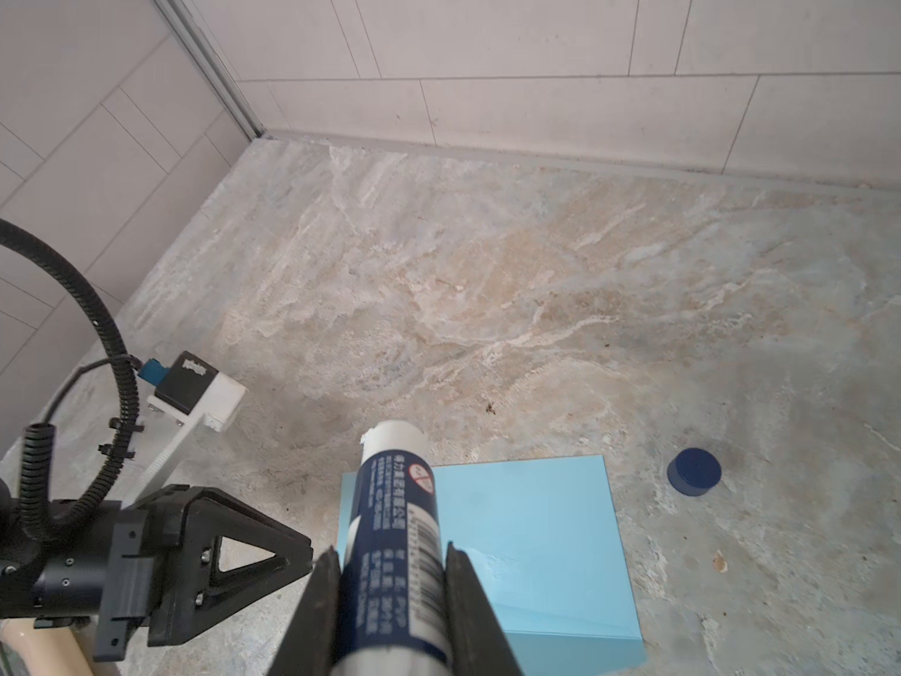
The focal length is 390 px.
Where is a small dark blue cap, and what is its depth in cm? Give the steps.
Location: (693, 471)
Endpoints: (677, 489), (711, 455)
Span in the image = √((711 - 677)² + (489 - 455)²) = 48 px
True span ≈ 3.0 cm
Depth = focal length × true span / span in the image = 390 × 3.0 / 48 = 24.4 cm
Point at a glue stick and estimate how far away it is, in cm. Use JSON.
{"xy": [391, 630], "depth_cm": 6.9}
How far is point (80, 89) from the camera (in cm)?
56.5
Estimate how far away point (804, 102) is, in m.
0.323
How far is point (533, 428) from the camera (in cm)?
33.0
